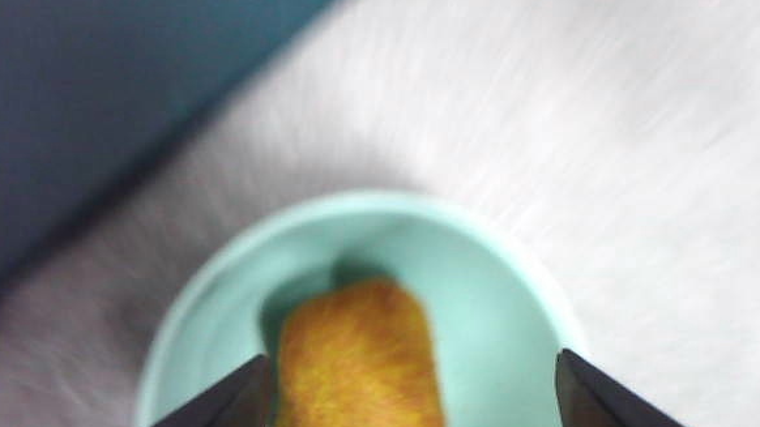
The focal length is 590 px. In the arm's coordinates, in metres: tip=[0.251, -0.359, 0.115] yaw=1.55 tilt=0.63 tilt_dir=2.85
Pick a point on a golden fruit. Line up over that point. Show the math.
Golden fruit: pixel (361, 396)
Where the gripper would land: (390, 371)
Error right in the picture ≈ -0.008 m
Error up in the picture ≈ -0.007 m
Picture right, in the arm's axes = (cos(yaw), sin(yaw)) = (cos(1.55), sin(1.55)) = (0.021, 1.000)
Picture up, in the arm's axes = (-sin(yaw), cos(yaw)) = (-1.000, 0.021)
Move = error right * picture right + error up * picture up = -0.008 * (0.021, 1.000) + (-0.007) * (-1.000, 0.021) = (0.007, -0.008) m
New position = tip + move = (0.251, -0.359) + (0.007, -0.008) = (0.258, -0.367) m
Distance to move = sqrt(0.007^2 + (-0.008)^2) = 0.011 m
Lined up already (within 0.02 m)? 0.011 < 0.02, so yes
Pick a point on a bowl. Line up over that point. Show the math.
Bowl: pixel (506, 304)
Where the gripper would land: (390, 371)
Error right in the picture ≈ 0.039 m
Error up in the picture ≈ 0.020 m
Picture right, in the arm's axes = (cos(yaw), sin(yaw)) = (cos(1.55), sin(1.55)) = (0.021, 1.000)
Picture up, in the arm's axes = (-sin(yaw), cos(yaw)) = (-1.000, 0.021)
Move = error right * picture right + error up * picture up = 0.039 * (0.021, 1.000) + 0.020 * (-1.000, 0.021) = (-0.019, 0.039) m
New position = tip + move = (0.251, -0.359) + (-0.019, 0.039) = (0.232, -0.320) m
Distance to move = sqrt((-0.019)^2 + 0.039^2) = 0.043 m
Lined up already (within 0.02 m)? 0.043 >= 0.02, so no
